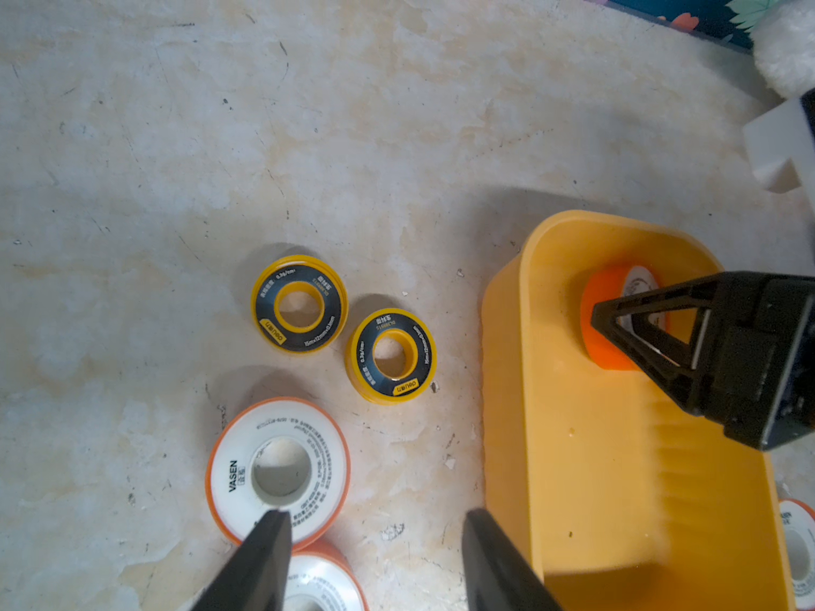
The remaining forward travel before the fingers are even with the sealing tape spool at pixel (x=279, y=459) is 3.6 inches.
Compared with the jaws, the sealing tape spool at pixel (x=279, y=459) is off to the left.
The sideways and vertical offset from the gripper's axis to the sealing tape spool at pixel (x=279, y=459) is 2.4 inches to the left and 2.9 inches down.
